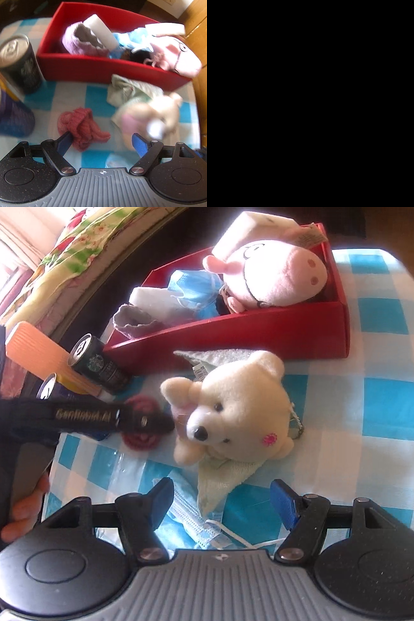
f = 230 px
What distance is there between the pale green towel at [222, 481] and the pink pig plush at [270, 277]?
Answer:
Approximately 16.4 centimeters.
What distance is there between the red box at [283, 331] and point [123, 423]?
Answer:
Approximately 14.7 centimeters.
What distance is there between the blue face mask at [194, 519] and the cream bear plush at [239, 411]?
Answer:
Approximately 11.9 centimeters.
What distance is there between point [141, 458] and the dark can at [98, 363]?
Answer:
Approximately 13.9 centimeters.
